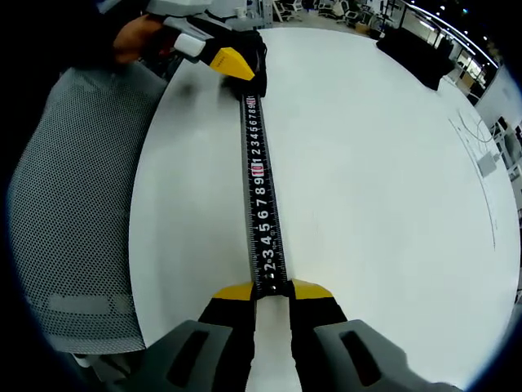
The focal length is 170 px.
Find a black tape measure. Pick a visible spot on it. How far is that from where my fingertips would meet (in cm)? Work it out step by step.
Where the fingertips would meet: pixel (273, 280), depth ≈ 12.5 cm
Black tape measure: pixel (267, 255), depth ≈ 12.1 cm
Forward = object depth − fingertip depth = 12.1 − 12.5 = -0.4 cm
Right of the fingertips ≈ -0.5 cm
Down from the fingertips ≈ -2.3 cm
Straight-line distance = √(forward² + right² + down²) = √((-0.4)² + (-0.5)² + (-2.3)²) = 2.4 cm
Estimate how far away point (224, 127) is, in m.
0.180
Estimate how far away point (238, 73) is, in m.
0.147
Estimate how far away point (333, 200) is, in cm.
14.4
